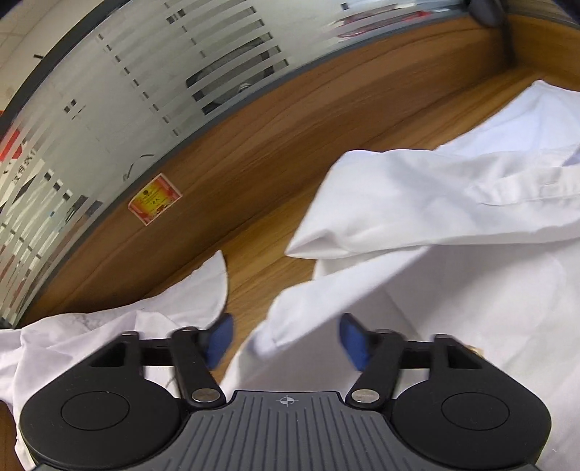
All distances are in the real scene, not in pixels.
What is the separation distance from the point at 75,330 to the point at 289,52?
0.455 m

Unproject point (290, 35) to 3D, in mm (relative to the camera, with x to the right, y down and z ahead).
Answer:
(3, -248, 239)

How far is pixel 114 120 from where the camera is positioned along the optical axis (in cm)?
22.7

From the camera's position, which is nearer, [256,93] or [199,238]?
[256,93]

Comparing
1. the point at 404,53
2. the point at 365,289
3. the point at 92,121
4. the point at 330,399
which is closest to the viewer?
the point at 330,399

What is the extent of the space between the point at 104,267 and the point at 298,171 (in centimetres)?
28.9

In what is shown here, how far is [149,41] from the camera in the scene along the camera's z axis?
0.635 feet

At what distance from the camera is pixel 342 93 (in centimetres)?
29.1

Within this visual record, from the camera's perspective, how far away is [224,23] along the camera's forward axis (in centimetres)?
21.1

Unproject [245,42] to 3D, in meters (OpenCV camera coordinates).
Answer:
(-0.046, -0.232, 0.233)

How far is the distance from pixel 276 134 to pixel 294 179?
2.51 inches

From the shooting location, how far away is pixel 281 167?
0.324m

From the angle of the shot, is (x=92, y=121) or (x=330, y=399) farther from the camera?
(x=92, y=121)

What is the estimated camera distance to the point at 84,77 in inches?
7.25

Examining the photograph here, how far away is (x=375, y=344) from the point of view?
9.6 cm

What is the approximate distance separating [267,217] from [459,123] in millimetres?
286

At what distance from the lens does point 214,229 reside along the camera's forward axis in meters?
0.340

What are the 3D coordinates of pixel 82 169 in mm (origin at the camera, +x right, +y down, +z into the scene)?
(-238, -97, 239)

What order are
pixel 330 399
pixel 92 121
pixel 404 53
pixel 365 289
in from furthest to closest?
pixel 404 53 > pixel 92 121 > pixel 365 289 > pixel 330 399

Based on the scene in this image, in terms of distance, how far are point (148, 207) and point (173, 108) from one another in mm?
120

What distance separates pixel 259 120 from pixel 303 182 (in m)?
0.100

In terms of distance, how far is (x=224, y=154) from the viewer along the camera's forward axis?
0.294 meters

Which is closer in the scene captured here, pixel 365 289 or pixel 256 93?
pixel 365 289
